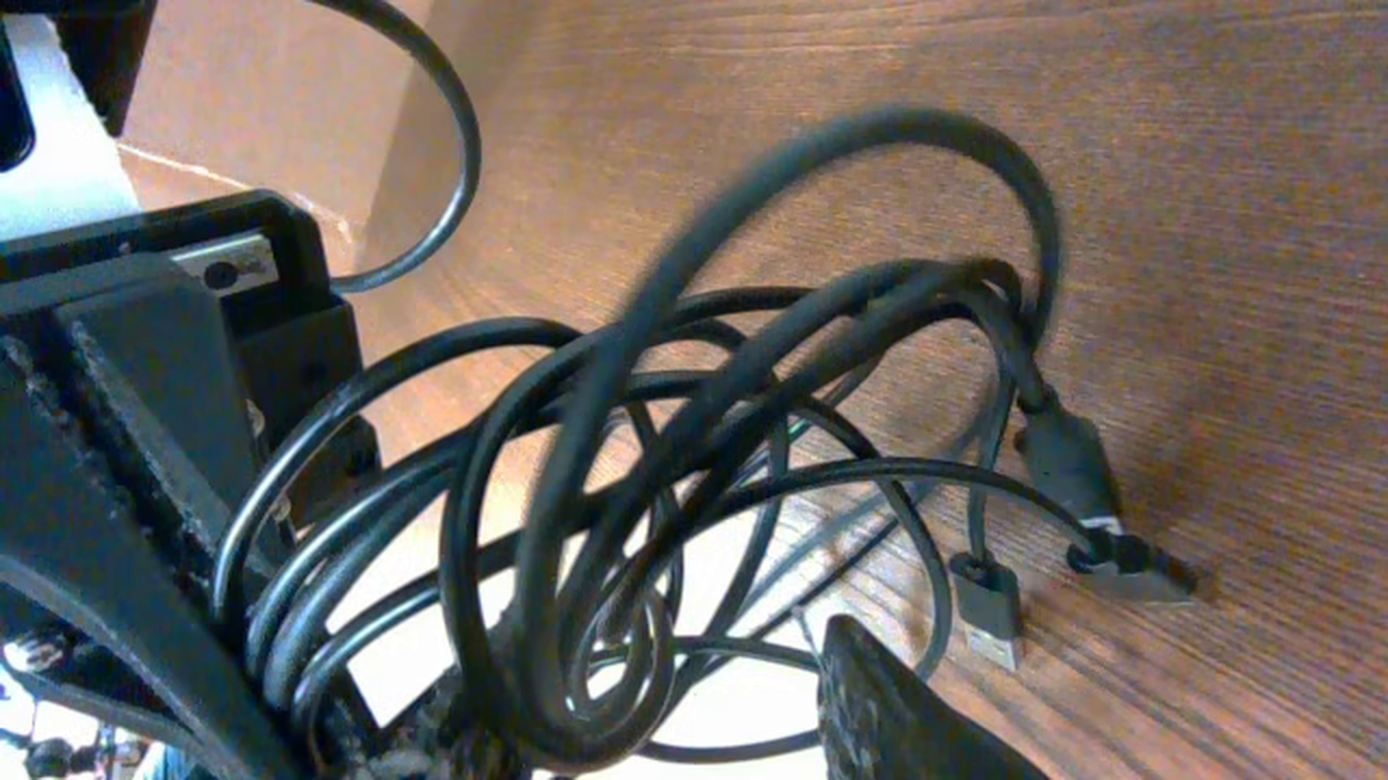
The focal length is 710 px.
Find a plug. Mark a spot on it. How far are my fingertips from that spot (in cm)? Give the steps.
Where the fingertips would meet: at (686, 645), depth: about 9.5 cm
Plug: at (985, 581), depth: about 15.6 cm
Forward = object depth - fingertip depth = 15.6 - 9.5 = 6.1 cm
Right of the fingertips: about 6.6 cm
Down from the fingertips: about 0.8 cm
Straight-line distance = sqrt(forward^2 + right^2 + down^2) = sqrt(6.1^2 + 6.6^2 + 0.8^2) = 9.0 cm
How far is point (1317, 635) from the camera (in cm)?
12.2
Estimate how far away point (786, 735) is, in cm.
20.3
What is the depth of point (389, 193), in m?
0.682
